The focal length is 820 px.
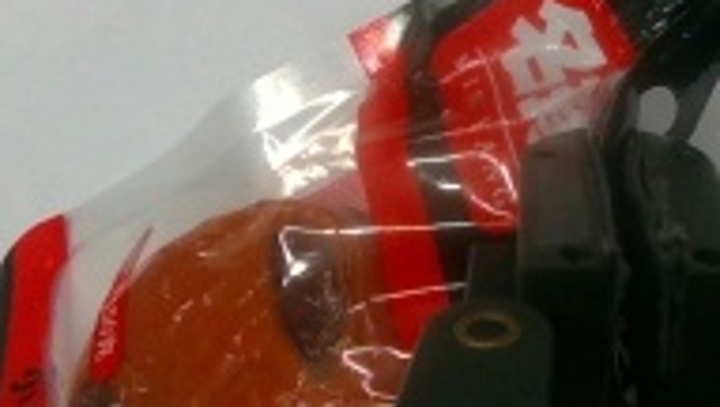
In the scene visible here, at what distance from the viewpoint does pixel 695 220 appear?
0.080m

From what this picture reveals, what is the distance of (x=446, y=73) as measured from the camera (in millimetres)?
117

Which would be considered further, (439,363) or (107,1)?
(107,1)

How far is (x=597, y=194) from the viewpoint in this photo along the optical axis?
8.7 centimetres

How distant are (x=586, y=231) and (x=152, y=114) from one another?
5.41 inches

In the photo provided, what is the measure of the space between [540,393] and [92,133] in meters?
0.157

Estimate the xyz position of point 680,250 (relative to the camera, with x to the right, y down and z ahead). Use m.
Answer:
(0.031, 0.005, 0.076)

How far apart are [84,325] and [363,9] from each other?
9.0 centimetres

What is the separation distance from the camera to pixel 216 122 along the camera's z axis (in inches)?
7.01

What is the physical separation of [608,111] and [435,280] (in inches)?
1.25

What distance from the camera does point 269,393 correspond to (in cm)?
11.2

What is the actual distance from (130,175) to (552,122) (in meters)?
0.111

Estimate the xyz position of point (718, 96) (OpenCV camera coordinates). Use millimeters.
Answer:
(72, -22, 155)

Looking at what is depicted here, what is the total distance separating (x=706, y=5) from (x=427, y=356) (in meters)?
0.064

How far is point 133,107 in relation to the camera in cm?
20.0

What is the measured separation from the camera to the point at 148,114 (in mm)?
197

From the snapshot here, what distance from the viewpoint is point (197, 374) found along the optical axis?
12.1 centimetres

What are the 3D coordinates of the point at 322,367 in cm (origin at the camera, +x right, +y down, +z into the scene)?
(-0.4, 2.1, 11.0)

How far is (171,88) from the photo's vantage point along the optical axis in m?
0.199
